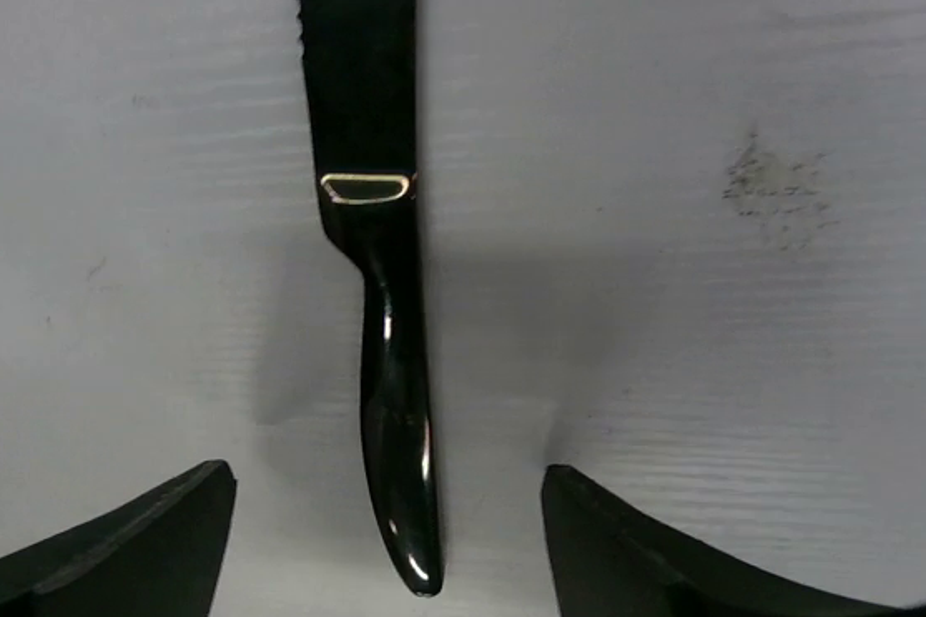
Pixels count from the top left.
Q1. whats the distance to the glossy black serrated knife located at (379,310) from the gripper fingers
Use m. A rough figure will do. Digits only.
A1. 0.04

